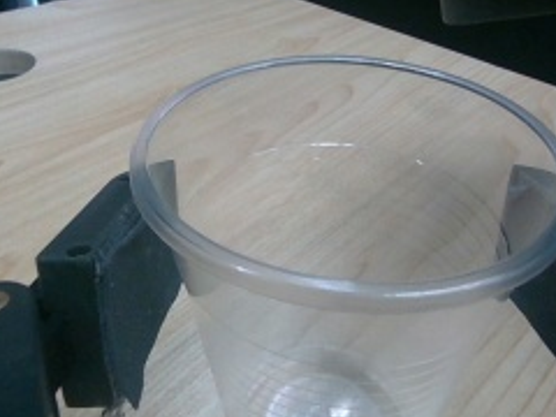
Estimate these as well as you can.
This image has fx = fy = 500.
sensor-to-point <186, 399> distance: 15 centimetres
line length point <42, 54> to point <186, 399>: 26 centimetres
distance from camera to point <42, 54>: 32 centimetres
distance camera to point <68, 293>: 7 centimetres
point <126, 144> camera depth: 25 centimetres
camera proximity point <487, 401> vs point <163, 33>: point <487, 401>
